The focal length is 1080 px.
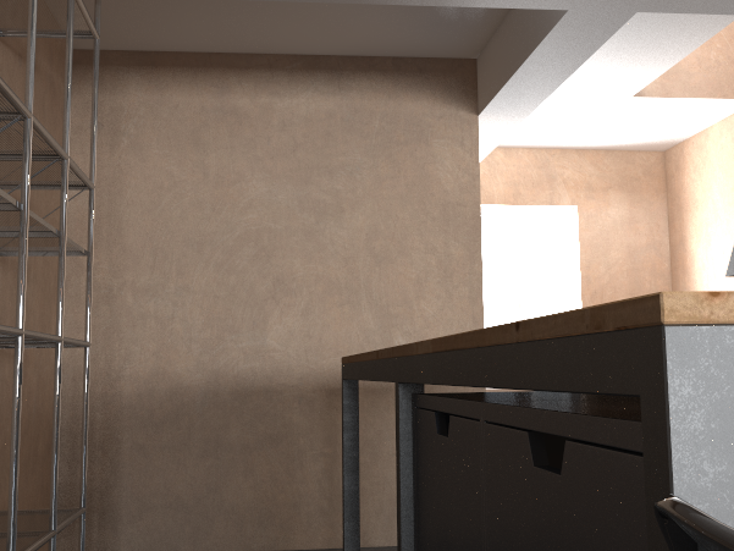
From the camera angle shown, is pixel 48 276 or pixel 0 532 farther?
pixel 48 276

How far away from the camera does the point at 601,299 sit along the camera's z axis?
8288 mm

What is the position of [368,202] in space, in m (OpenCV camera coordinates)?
(0.01, -0.39, 5.75)

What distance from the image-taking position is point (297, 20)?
17.1 feet

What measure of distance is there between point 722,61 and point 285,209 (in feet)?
10.3

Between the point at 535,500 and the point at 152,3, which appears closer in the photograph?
the point at 535,500

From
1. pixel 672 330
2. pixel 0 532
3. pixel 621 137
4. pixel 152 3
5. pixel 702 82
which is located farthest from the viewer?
pixel 621 137

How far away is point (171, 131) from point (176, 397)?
1.37m

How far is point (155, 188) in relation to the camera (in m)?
5.64

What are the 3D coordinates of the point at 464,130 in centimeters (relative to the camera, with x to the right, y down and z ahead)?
(53, -79, 583)

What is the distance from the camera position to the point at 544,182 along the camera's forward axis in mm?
8302

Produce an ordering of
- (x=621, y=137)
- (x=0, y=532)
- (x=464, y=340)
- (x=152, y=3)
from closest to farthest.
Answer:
(x=464, y=340), (x=0, y=532), (x=152, y=3), (x=621, y=137)

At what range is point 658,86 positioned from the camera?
6772 mm

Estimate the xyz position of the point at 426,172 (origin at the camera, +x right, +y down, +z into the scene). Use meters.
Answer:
(0.32, -0.55, 5.79)

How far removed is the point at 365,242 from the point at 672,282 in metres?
3.57

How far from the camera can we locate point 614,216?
8.37m

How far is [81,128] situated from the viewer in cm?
563

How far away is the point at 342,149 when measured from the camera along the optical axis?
18.9 feet

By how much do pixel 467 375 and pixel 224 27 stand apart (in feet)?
13.5

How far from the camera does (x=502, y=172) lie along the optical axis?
8256 millimetres

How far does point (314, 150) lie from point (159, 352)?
4.30 ft

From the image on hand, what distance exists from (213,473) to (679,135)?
436cm

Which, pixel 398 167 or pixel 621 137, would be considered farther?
pixel 621 137
